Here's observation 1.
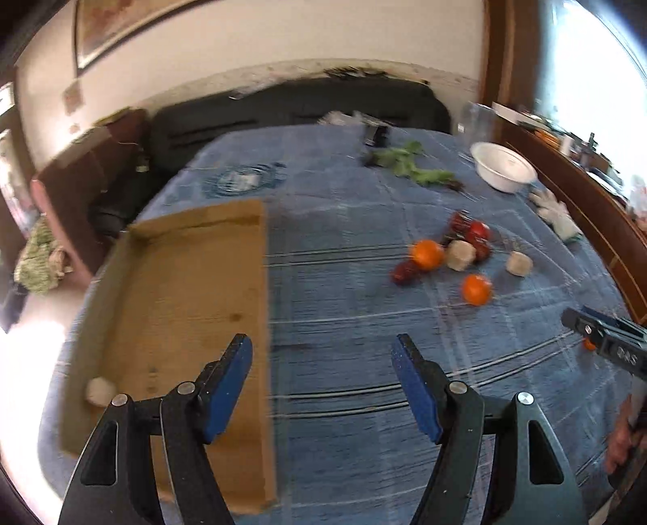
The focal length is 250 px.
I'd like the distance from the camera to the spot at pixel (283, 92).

Measured from the camera, the spot at pixel (283, 92) is 106.2 centimeters away.

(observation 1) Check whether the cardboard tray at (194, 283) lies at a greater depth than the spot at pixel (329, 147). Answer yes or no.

no

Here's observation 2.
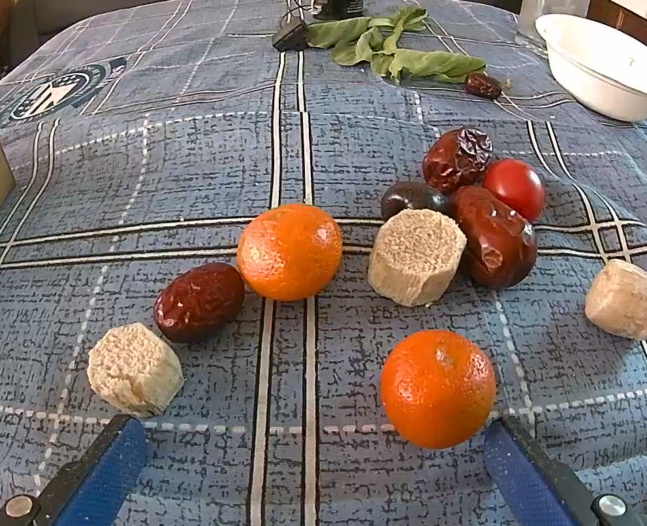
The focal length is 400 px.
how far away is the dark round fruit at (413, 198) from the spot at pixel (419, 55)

The distance of the spot at pixel (419, 55) from the dark round fruit at (413, 198) is about 17.4 centimeters.

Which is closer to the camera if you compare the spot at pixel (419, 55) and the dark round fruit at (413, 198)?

For the spot at pixel (419, 55) versus the dark round fruit at (413, 198), closer to the camera is the dark round fruit at (413, 198).

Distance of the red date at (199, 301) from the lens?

The red date at (199, 301) sits 12.0 centimeters from the camera.

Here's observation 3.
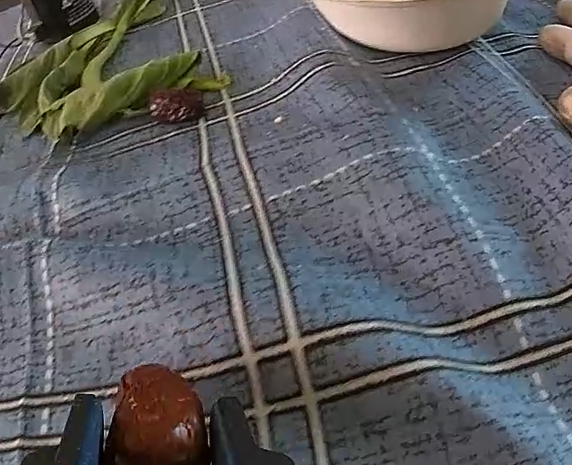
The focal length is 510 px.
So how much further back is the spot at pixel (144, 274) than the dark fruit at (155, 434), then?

The spot at pixel (144, 274) is more remote from the camera than the dark fruit at (155, 434) by 6.9 centimeters.

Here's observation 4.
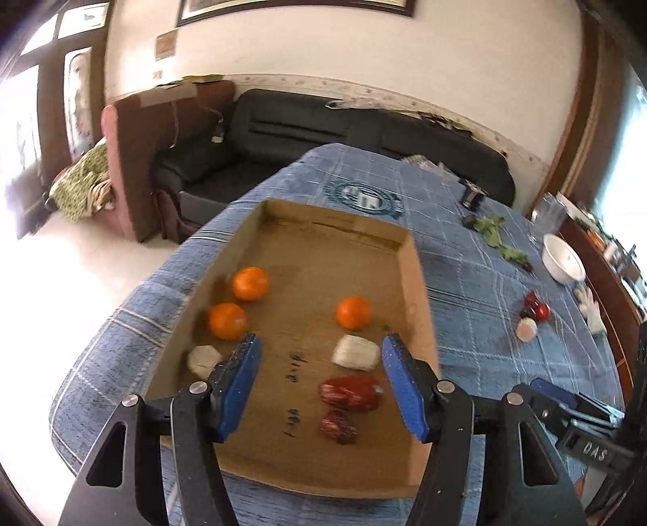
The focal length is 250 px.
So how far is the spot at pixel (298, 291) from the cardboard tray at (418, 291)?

The vector from the spot at pixel (298, 291) to the cardboard tray at (418, 291) has a length of 12.7 centimeters.

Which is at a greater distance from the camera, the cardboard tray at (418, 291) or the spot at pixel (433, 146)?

From the camera's viewpoint, the farther of the cardboard tray at (418, 291) and the spot at pixel (433, 146) is the spot at pixel (433, 146).

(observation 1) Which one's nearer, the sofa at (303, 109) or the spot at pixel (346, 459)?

In the comparison between the sofa at (303, 109) and the spot at pixel (346, 459), the closer to the camera is the spot at pixel (346, 459).

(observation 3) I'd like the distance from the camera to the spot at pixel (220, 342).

Judging by eye, the spot at pixel (220, 342) is 14.8 centimeters from the camera.

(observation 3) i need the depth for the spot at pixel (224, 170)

The spot at pixel (224, 170) lies at roughly 20.0 centimeters from the camera.

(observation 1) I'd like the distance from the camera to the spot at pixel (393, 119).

Seen from the camera, the spot at pixel (393, 119) lies at a depth of 112.0 centimeters.

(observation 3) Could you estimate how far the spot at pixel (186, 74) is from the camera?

Seen from the camera, the spot at pixel (186, 74) lies at a depth of 26.1 centimeters.

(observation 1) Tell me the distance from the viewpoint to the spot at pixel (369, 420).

From where the picture was taken, the spot at pixel (369, 420) is about 15.6 centimeters away.

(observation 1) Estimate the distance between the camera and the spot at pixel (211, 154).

Measured from the camera, the spot at pixel (211, 154) is 50.2 centimeters away.

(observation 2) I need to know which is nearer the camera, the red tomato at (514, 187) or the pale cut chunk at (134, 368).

Between the red tomato at (514, 187) and the pale cut chunk at (134, 368), the one that comes first in depth is the pale cut chunk.

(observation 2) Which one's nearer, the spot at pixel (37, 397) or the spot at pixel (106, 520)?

Out of the spot at pixel (37, 397) and the spot at pixel (106, 520), closest to the camera is the spot at pixel (106, 520).

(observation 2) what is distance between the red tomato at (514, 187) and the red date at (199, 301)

The red tomato at (514, 187) and the red date at (199, 301) are 13.3 centimeters apart.

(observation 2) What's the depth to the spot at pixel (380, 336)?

The distance between the lens and the spot at pixel (380, 336) is 12.9 centimeters.

